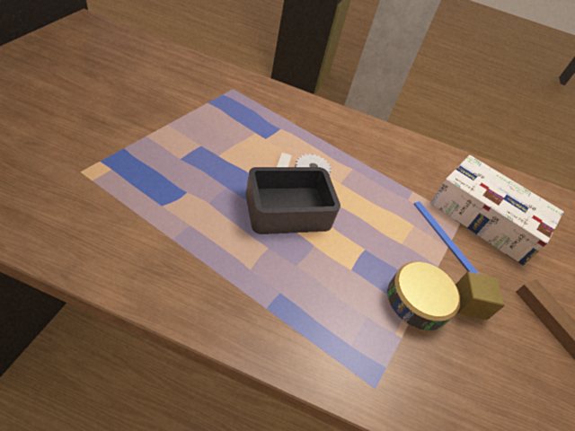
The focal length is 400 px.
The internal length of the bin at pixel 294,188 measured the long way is 10.3 cm.
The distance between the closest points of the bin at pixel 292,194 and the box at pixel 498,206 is 18.4 cm.
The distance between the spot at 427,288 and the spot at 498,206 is 20.2 cm.
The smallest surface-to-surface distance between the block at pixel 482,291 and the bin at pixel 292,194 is 18.5 cm.
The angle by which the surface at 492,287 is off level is 0 deg.
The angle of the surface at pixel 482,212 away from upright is 0 deg.
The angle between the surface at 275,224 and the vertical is 0 deg.
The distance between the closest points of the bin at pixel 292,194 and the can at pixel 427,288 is 11.0 cm.
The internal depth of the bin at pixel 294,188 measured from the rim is 3.7 cm.
